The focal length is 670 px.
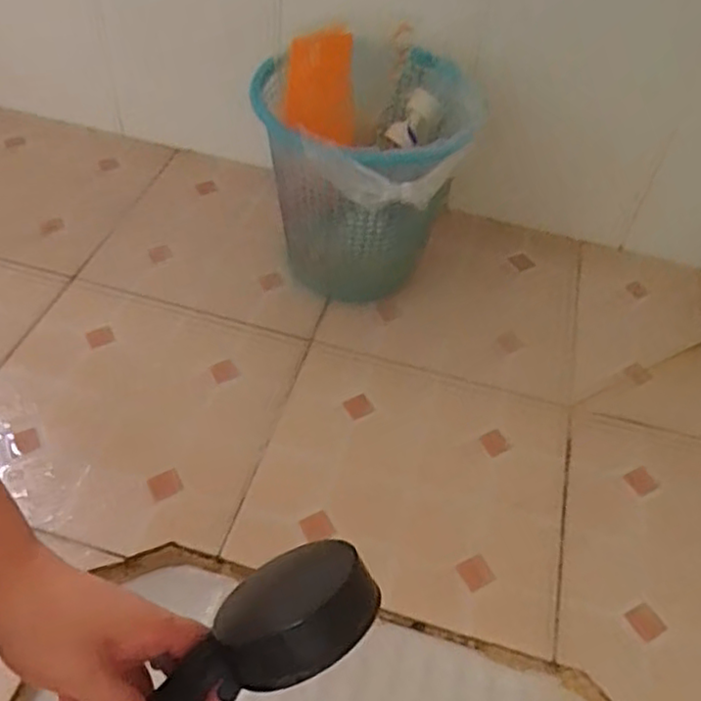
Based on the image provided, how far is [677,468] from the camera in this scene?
0.695 meters

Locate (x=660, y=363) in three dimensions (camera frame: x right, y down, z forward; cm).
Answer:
(36.8, 1.6, 80.2)

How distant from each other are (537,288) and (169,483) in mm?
508

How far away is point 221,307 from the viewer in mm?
807

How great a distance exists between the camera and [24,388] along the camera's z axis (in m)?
0.705

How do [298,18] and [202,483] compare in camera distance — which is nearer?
[202,483]

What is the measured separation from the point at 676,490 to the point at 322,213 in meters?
0.460

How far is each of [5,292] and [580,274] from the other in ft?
2.339

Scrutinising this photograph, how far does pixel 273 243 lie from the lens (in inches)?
34.59

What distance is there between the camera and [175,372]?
730mm

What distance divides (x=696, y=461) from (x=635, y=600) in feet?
0.600

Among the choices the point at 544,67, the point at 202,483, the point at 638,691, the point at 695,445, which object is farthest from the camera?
the point at 544,67

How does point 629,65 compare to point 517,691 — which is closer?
point 517,691

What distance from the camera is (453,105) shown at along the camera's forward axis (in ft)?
2.503

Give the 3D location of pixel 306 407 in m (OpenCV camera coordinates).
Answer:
(-0.046, 0.061, 0.715)

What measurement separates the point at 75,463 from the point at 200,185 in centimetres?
45.8

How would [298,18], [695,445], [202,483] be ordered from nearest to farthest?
[202,483]
[695,445]
[298,18]

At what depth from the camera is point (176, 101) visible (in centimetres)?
105.3

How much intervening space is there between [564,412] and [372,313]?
247mm

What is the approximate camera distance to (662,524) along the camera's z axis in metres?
0.652

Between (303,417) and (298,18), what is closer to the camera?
(303,417)

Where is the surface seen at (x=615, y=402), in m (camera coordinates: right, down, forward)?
(0.296, 0.059, 0.754)

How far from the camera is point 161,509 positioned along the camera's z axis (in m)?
0.625
